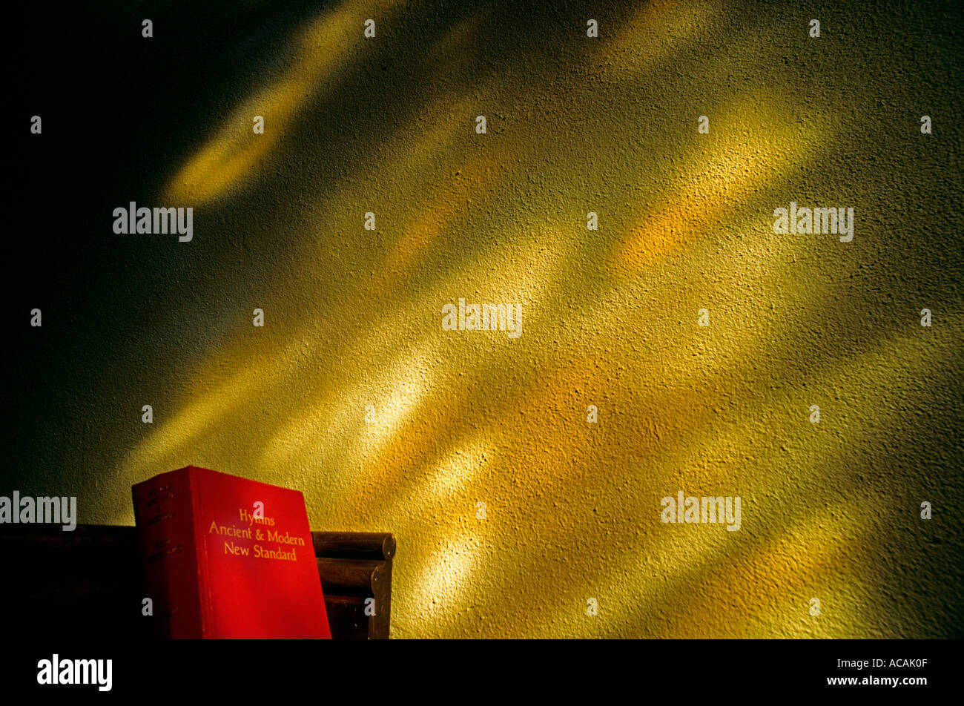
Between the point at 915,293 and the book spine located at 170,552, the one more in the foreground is the book spine located at 170,552.
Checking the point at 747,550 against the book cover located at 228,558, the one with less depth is the book cover located at 228,558.
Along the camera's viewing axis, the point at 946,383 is 22 inches out.
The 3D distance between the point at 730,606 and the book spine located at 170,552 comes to 19 inches.
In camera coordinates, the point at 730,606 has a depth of 22 inches.
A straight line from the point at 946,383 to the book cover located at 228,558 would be 25 inches long.
